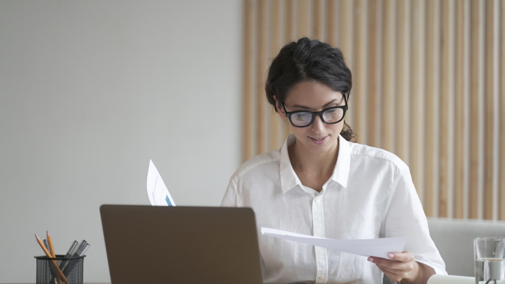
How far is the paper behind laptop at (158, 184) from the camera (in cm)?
239.8
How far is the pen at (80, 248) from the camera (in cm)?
241.3
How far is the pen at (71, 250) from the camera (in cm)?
240.4
